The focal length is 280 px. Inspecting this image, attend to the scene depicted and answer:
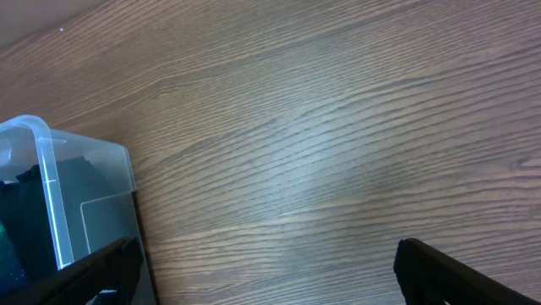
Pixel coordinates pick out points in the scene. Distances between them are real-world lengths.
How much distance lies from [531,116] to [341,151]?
0.20 metres

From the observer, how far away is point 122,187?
0.37m

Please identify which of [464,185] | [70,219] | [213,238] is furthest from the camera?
[213,238]

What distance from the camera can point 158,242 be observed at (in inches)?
15.03

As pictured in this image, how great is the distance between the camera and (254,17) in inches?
14.41

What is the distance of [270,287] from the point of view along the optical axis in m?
0.34

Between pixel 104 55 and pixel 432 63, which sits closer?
pixel 432 63

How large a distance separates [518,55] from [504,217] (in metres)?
0.17

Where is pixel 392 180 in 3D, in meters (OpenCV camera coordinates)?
(0.145, 0.033, 0.317)

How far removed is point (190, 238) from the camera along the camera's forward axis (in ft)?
1.22

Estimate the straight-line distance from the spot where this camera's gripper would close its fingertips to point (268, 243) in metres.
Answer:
0.27

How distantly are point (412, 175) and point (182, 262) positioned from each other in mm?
314

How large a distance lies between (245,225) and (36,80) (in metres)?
0.42

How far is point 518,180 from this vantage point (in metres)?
0.29

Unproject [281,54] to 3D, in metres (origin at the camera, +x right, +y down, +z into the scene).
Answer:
(0.017, -0.125, 0.355)

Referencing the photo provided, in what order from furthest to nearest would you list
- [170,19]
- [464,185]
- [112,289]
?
1. [170,19]
2. [464,185]
3. [112,289]

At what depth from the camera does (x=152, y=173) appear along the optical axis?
1.277 feet

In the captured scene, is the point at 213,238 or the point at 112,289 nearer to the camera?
the point at 112,289

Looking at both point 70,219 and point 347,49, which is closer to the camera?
point 70,219

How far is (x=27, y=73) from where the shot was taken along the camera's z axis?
1.485ft

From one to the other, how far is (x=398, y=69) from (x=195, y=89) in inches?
10.28

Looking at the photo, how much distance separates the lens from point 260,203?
351 millimetres

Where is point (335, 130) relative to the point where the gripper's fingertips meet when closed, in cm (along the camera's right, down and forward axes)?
(8.2, -6.0, 24.0)

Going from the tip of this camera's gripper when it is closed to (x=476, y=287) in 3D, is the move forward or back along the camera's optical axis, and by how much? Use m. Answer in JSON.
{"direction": "back", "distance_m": 0.035}

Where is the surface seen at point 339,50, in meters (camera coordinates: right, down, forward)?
(0.088, -0.125, 0.339)

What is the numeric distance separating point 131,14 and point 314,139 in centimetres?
33.3

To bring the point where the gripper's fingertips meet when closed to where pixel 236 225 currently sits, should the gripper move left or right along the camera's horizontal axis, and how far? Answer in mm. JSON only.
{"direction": "left", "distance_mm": 41}
